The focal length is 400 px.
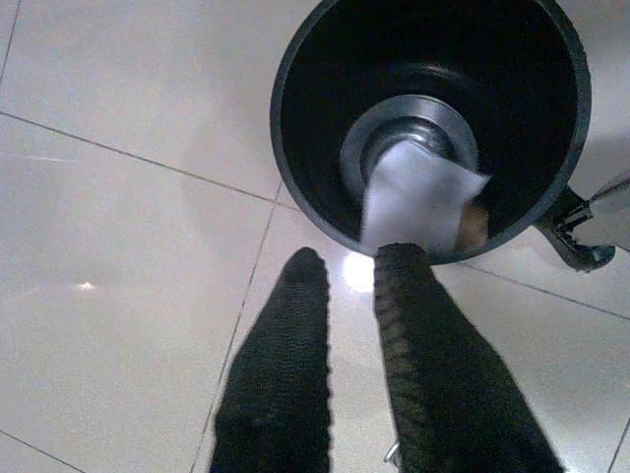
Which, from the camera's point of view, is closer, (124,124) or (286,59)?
(286,59)

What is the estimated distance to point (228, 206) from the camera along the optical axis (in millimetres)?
597

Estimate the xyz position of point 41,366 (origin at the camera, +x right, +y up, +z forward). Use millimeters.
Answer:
(-476, -223, 685)

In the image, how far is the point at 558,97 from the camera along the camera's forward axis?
321 mm

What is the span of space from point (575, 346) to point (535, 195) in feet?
0.969

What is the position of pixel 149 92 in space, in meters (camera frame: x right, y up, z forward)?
(-0.263, 0.225, 0.618)

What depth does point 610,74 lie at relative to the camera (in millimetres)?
499

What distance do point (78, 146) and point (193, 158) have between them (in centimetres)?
20.7

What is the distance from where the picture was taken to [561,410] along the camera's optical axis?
1.689ft

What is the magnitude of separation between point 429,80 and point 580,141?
0.848 feet

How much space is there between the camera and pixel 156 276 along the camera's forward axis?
625 millimetres

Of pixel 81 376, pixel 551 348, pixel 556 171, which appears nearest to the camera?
pixel 556 171

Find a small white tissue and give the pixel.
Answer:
[414,202]

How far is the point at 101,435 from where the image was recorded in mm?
664

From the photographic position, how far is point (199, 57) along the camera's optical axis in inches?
23.57

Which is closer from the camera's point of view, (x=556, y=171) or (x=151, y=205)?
(x=556, y=171)

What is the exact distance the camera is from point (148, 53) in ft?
2.019

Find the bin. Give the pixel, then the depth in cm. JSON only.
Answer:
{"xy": [296, 168], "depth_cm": 39.3}

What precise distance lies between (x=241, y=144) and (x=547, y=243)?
17.31 inches
